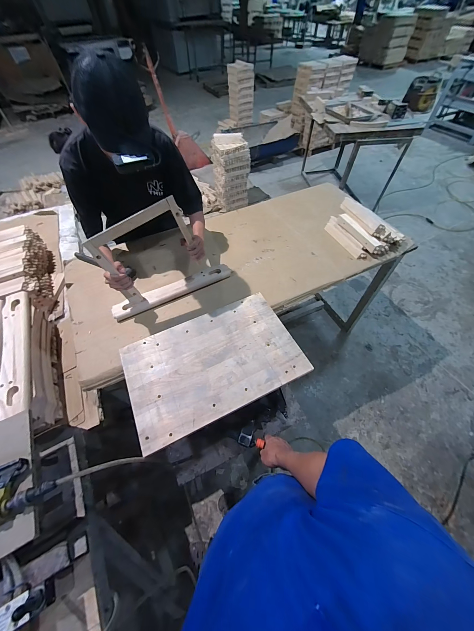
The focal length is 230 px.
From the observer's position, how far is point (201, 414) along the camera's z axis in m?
0.68

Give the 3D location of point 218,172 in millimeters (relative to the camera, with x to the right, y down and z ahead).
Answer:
(-177, -1364, 2220)

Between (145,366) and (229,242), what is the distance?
2.285 feet

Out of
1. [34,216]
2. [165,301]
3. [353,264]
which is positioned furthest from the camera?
[34,216]

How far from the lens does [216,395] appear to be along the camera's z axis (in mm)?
708

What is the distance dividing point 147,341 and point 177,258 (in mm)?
442

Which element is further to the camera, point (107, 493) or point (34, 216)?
point (34, 216)

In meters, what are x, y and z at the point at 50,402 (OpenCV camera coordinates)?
(-0.599, 0.281, 0.745)

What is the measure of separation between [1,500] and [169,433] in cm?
33.9

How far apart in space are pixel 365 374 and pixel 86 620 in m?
1.63

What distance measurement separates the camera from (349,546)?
0.614ft

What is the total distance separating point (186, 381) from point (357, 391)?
4.122ft

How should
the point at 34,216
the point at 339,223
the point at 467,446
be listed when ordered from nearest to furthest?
the point at 339,223 < the point at 467,446 < the point at 34,216

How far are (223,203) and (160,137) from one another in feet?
6.07

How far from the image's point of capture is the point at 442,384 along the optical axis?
151.6cm

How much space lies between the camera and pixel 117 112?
0.58m

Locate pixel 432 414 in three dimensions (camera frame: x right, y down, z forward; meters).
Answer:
(1.192, 0.604, 1.413)

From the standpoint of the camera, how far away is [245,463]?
1288 mm

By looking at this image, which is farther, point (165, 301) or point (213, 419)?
point (165, 301)

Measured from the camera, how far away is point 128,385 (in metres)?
0.73

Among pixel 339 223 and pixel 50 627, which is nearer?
pixel 50 627

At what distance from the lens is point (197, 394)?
27.99 inches

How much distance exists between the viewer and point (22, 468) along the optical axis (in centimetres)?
49.7
